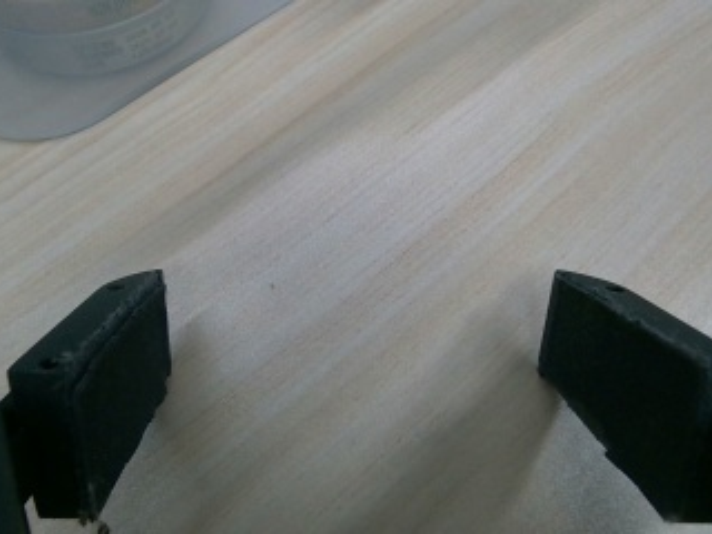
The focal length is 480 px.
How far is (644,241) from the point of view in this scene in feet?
0.403

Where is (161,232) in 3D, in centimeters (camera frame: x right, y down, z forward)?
(-4.8, -0.8, 11.4)

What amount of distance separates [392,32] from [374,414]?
110 mm

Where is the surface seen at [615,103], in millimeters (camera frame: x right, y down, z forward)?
(71, -45, 139)

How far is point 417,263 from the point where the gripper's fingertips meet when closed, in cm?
1.6

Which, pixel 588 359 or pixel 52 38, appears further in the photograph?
pixel 52 38

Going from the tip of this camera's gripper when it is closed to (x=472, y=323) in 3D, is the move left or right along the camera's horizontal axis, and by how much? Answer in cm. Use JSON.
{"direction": "right", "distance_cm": 2.6}

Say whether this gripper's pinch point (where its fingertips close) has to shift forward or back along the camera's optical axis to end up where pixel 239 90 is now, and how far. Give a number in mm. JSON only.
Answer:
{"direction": "forward", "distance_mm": 19}

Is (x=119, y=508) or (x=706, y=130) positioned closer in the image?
(x=119, y=508)

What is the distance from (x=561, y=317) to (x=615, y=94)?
0.084 metres

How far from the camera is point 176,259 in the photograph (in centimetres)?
11.2

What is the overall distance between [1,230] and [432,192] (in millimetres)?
108

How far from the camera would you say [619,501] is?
0.327 ft

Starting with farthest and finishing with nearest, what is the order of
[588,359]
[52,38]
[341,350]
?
1. [52,38]
2. [341,350]
3. [588,359]

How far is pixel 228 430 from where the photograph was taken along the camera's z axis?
9.9 centimetres

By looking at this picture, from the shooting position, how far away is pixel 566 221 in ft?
0.405

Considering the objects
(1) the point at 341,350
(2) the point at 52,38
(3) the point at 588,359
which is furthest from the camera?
(2) the point at 52,38

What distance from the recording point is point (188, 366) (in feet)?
0.338

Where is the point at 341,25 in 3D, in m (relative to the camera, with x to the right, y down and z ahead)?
(-0.005, -0.073, 0.144)

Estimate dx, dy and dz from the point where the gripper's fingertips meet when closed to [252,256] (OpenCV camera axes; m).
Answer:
(-0.025, -0.009, 0.001)

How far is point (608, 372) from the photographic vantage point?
0.259 ft

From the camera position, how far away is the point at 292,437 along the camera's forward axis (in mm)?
99

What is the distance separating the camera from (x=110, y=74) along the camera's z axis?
0.131 meters

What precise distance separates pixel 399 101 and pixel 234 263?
6.5 centimetres

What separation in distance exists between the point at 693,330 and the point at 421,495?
0.056m

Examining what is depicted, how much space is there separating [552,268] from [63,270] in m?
0.117
